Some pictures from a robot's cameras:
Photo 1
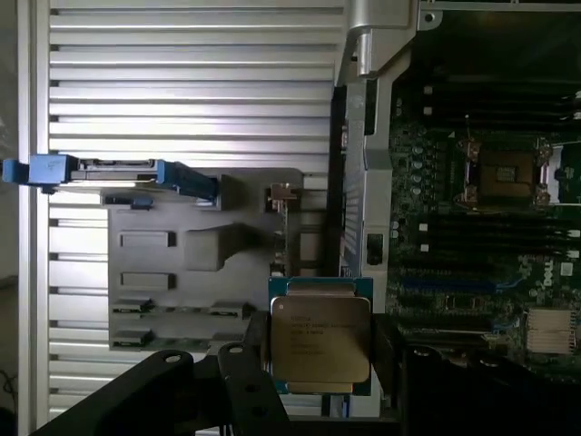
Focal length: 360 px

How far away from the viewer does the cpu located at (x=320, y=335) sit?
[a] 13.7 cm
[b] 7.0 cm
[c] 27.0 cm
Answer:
a
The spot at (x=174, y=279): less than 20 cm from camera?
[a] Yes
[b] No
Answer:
b
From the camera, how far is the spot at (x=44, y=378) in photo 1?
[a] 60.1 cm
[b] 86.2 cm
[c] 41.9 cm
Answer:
c
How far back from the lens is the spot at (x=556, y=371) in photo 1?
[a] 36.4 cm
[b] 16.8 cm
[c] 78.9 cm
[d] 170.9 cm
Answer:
a
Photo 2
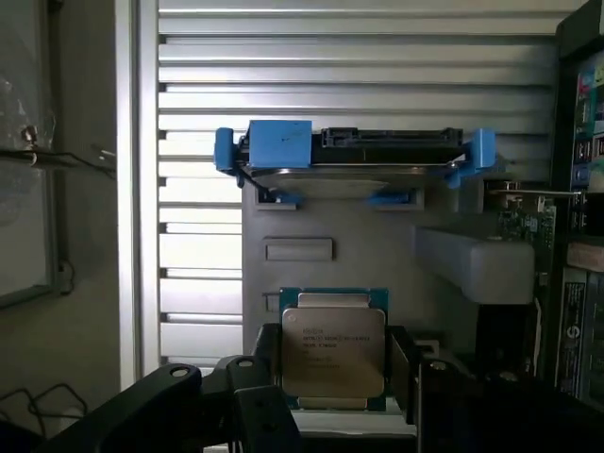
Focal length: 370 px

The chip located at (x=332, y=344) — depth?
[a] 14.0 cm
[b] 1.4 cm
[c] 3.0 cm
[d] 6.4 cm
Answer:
a
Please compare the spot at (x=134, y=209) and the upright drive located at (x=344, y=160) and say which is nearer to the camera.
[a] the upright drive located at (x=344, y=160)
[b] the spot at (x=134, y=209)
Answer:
a
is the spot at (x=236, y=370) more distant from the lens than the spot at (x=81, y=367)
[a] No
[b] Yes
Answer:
a
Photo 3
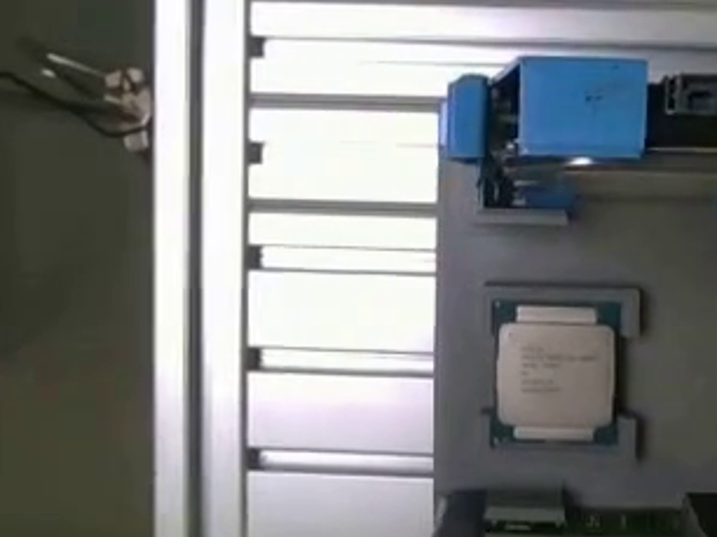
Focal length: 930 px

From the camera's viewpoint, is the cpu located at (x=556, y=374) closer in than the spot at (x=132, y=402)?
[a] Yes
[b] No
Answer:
a
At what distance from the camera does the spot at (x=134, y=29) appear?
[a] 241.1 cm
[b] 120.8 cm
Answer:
b
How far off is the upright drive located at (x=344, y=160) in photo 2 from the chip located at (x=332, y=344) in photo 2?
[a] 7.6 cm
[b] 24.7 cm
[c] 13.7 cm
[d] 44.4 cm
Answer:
a
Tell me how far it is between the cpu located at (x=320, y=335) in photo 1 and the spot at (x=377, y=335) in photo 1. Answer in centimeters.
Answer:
2.1 cm
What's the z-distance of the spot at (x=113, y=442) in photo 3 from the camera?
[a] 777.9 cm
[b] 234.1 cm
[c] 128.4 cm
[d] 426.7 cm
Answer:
c
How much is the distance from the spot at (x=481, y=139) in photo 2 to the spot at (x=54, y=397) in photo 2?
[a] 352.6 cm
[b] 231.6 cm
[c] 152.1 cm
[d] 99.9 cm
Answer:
c
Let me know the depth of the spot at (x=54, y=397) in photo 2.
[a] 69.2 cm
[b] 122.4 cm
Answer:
b
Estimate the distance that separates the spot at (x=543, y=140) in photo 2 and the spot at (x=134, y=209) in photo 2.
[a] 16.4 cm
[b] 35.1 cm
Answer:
b
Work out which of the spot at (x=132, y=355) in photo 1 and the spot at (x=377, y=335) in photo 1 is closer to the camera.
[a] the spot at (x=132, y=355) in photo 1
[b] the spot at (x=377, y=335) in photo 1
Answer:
b
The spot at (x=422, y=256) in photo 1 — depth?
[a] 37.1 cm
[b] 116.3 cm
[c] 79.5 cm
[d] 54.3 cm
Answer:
a
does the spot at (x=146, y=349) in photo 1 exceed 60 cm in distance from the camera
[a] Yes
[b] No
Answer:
b
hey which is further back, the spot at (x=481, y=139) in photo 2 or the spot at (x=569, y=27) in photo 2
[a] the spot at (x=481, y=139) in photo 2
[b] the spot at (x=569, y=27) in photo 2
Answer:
b
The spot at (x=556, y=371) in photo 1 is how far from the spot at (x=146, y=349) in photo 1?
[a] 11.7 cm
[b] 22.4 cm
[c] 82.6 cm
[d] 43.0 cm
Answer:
d
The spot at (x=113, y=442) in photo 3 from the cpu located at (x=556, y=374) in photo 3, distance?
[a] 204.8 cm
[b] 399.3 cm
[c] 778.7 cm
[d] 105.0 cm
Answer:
d
